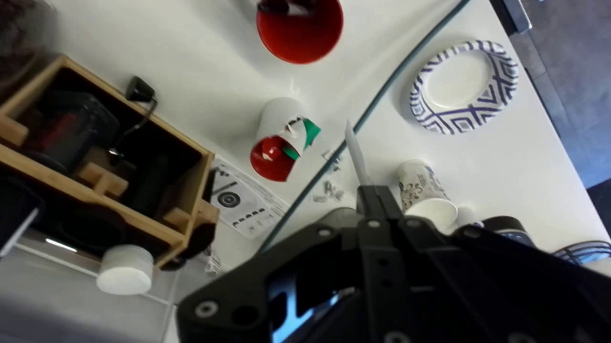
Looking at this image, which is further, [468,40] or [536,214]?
[536,214]

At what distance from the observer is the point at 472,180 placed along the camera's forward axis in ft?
2.222

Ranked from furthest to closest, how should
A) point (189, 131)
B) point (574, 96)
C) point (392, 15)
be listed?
point (574, 96) → point (189, 131) → point (392, 15)

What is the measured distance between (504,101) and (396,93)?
156 mm

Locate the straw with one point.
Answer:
[357, 155]

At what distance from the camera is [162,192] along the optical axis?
1.734 feet

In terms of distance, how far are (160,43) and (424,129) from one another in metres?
0.428

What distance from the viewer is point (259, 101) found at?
1.786 feet

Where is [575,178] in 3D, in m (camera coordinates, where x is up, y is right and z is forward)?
(-0.012, 0.520, 0.684)

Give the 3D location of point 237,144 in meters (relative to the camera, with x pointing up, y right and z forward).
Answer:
(0.049, -0.122, 0.599)

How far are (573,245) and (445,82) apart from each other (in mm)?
604

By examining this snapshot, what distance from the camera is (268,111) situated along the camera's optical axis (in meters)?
0.524

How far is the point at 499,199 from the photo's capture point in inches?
28.23

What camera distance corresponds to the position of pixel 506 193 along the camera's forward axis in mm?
705

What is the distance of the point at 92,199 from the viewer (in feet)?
1.348

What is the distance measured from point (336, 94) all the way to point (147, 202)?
1.045 ft

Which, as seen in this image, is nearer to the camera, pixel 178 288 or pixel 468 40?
pixel 468 40

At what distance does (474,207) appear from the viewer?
0.733 m
